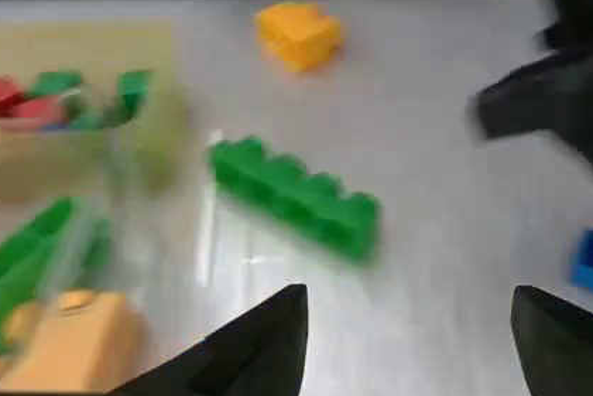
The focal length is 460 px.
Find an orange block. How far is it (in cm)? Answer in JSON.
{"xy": [298, 34], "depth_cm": 40.4}
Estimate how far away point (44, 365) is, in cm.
22.7
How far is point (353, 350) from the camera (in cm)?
27.1
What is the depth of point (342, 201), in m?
0.293
